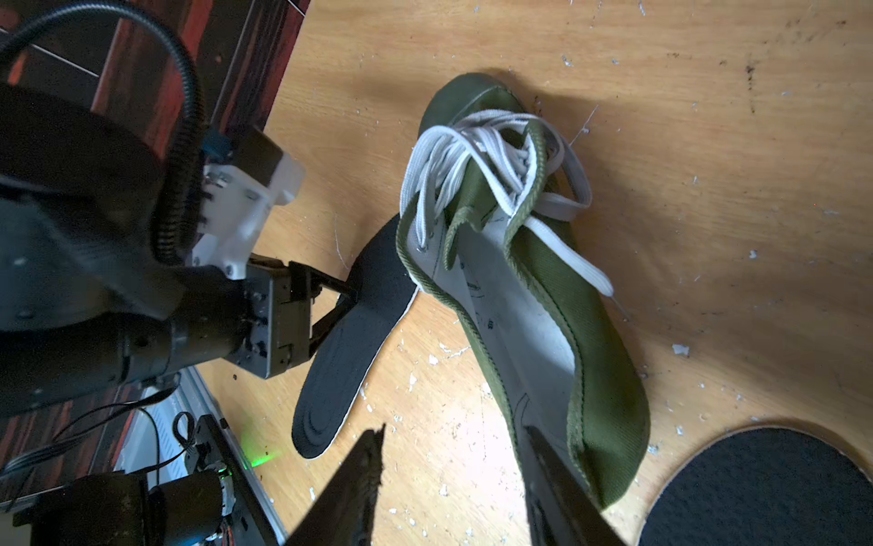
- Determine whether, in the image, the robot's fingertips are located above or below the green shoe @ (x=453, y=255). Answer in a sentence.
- The robot's fingertips appear below the green shoe @ (x=453, y=255) in the image.
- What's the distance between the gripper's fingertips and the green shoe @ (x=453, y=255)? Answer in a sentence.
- The fingertips are 9.7 cm from the green shoe.
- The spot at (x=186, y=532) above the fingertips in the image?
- No.
